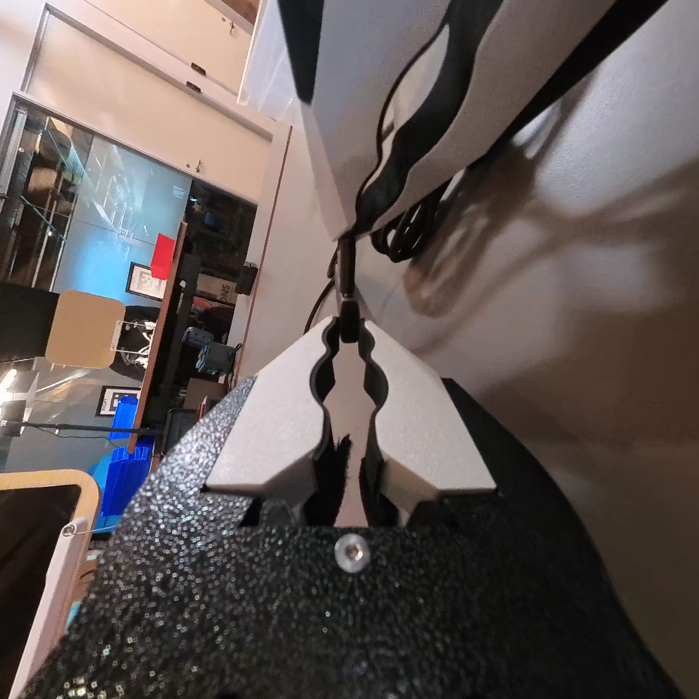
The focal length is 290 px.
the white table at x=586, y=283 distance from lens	4.1 inches
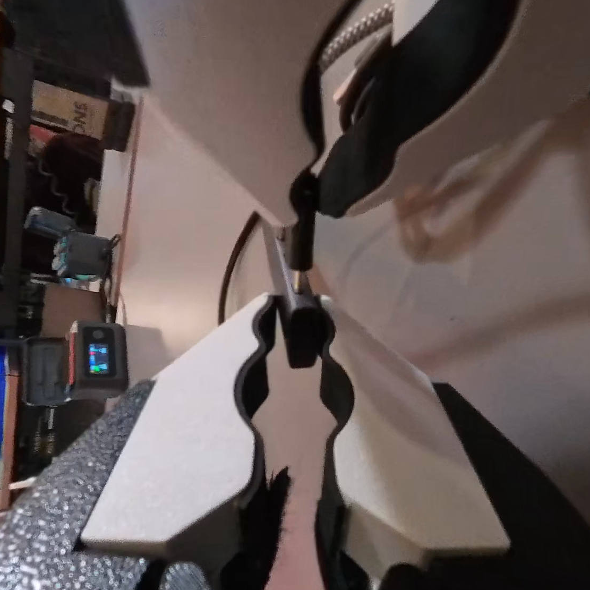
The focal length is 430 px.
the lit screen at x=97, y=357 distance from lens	16.8 inches
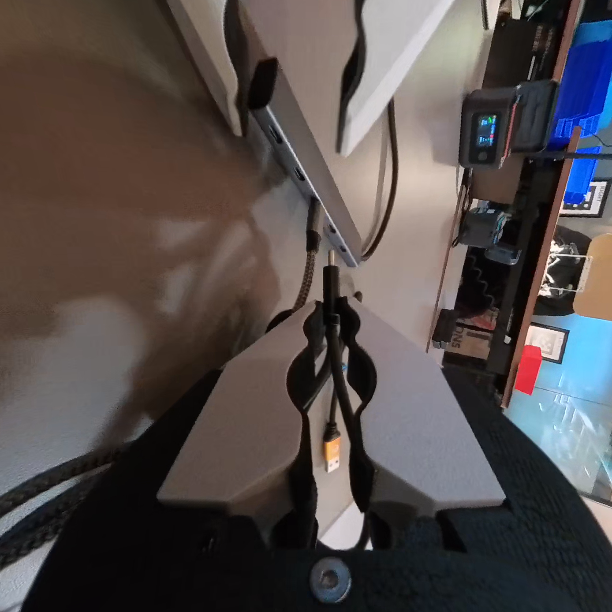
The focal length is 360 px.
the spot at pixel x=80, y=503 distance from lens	2.6 inches
